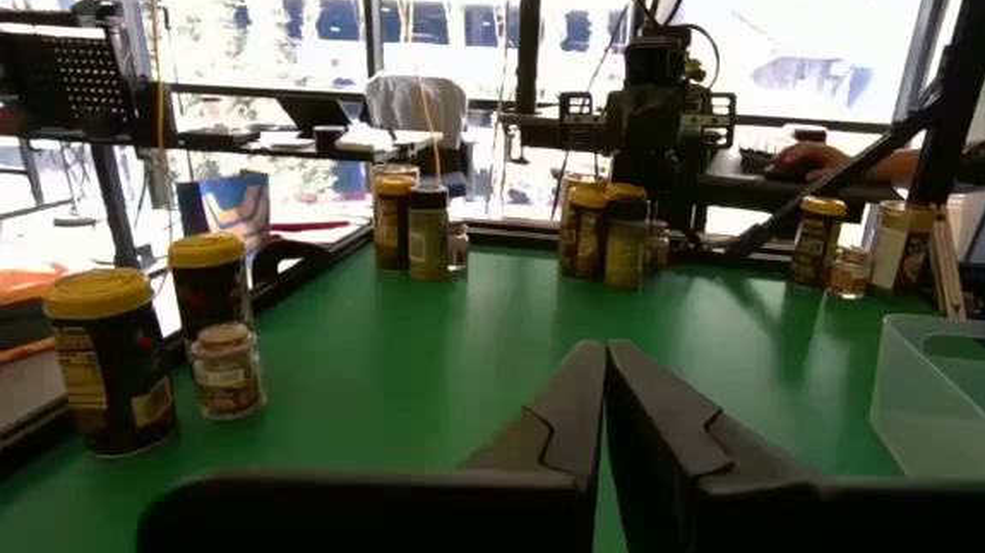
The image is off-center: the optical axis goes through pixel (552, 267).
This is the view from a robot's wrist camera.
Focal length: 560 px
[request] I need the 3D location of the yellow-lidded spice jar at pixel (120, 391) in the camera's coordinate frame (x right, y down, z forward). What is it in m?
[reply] (-0.256, 0.073, 0.325)
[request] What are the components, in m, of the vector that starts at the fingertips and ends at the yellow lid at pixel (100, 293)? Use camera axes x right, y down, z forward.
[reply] (-0.264, -0.004, 0.198)
